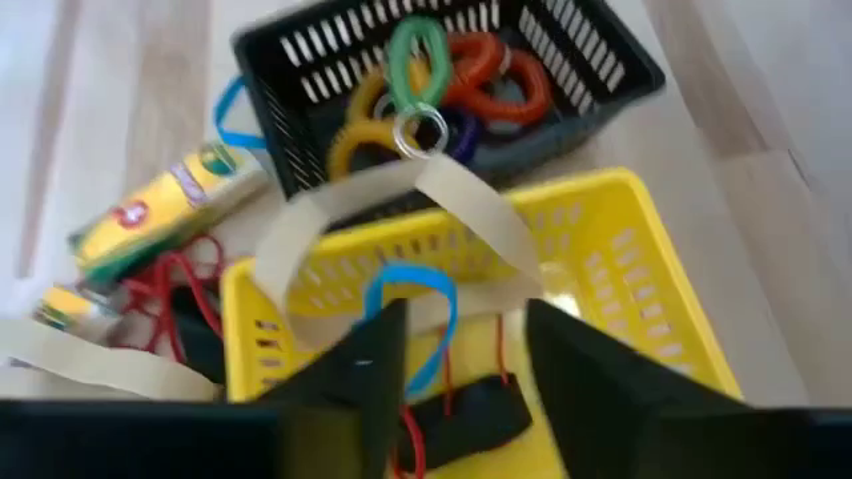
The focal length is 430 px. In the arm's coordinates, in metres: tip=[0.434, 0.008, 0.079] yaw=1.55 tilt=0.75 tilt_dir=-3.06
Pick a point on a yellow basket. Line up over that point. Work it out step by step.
Yellow basket: pixel (610, 265)
Where the gripper would land: (468, 357)
Offset right in the image ≈ 0.058 m
Offset up in the image ≈ 0.032 m
Image right, in the arm's axes = (cos(yaw), sin(yaw)) = (cos(1.55), sin(1.55)) = (0.021, 1.000)
Image up, in the arm's axes = (-sin(yaw), cos(yaw)) = (-1.000, 0.021)
Move = offset right × image right + offset up × image up = 0.058 × (0.021, 1.000) + 0.032 × (-1.000, 0.021) = (-0.031, 0.059) m
Goal = tip + move = (0.434, 0.008) + (-0.031, 0.059) = (0.403, 0.067) m
Length of the move = √((-0.031)² + 0.059²) = 0.067 m
Lined up before the move (within 0.02 m)? 0.067 ≥ 0.02, so no
